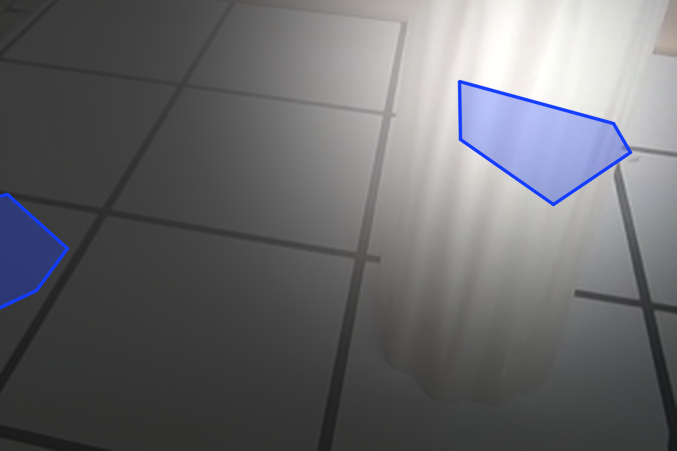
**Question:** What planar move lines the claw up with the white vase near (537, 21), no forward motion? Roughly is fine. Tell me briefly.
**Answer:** 59 mm right and 9 mm up, then it's aligned.

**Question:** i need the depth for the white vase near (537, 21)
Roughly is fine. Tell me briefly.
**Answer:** About 181 mm.

